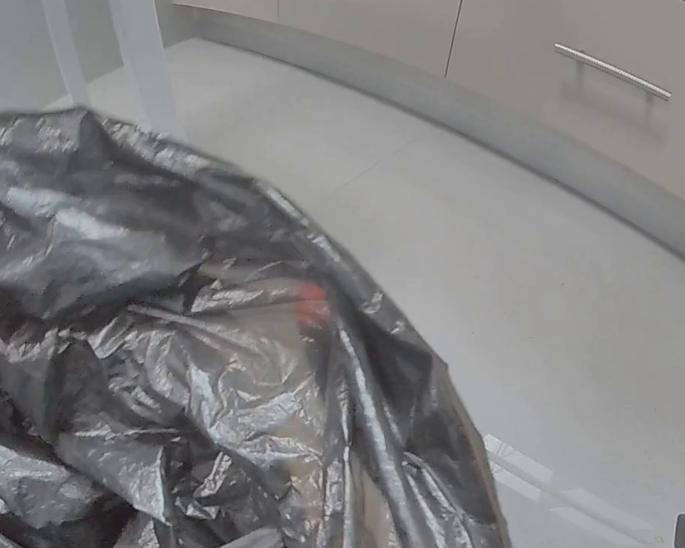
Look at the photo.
the spot at pixel (661, 104) distance to camera	348 millimetres
the spot at pixel (504, 239) camera depth	484 millimetres
range to the spot at pixel (614, 287)	424 millimetres
